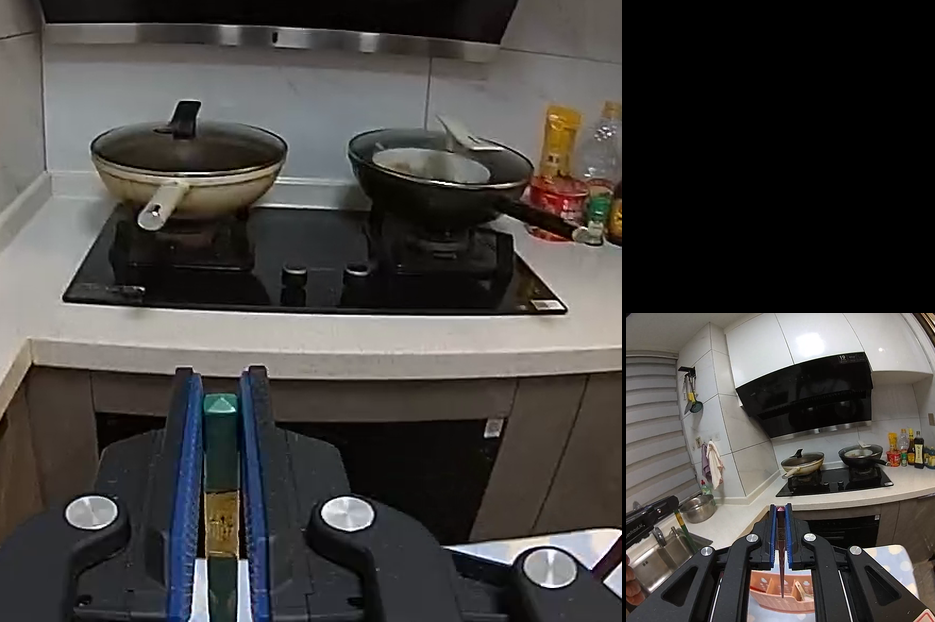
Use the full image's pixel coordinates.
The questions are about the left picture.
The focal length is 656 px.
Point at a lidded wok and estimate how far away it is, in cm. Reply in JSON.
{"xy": [189, 163], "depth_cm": 99.0}
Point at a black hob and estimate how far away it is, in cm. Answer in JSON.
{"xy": [314, 270], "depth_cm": 102.5}
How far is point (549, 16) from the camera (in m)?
1.21
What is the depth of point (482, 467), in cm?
88.2
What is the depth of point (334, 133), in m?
1.31
